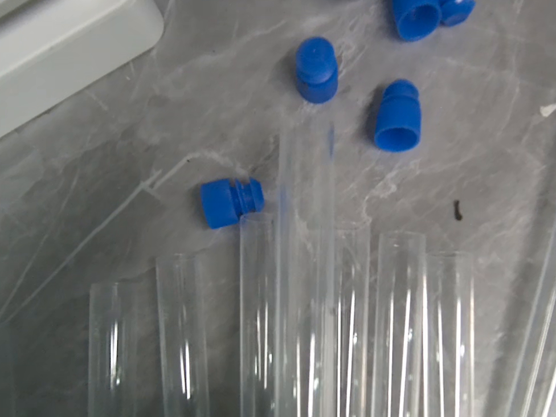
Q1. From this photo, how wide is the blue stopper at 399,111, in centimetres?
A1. 1.5cm

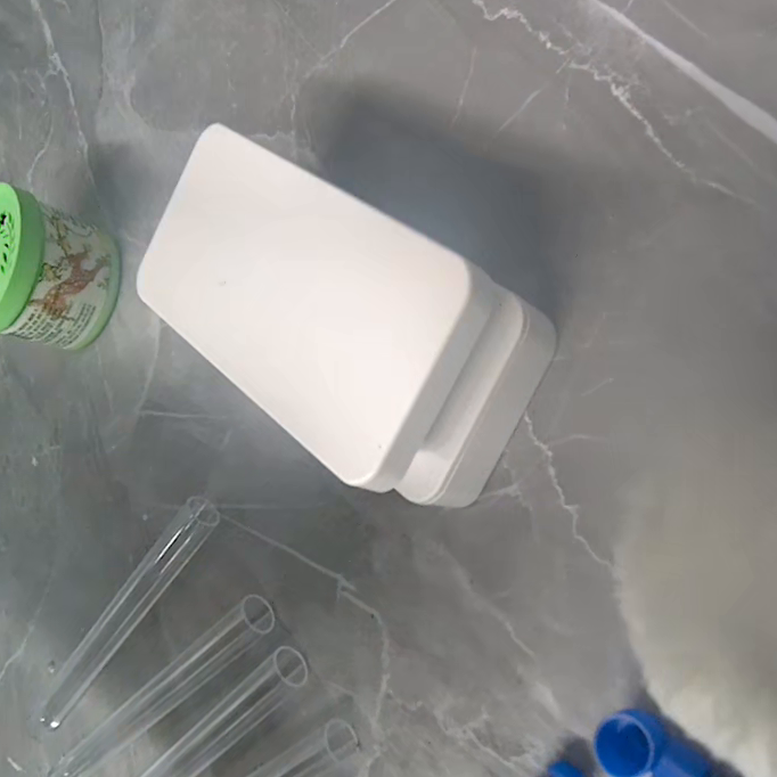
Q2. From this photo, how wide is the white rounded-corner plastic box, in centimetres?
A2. 6.4cm

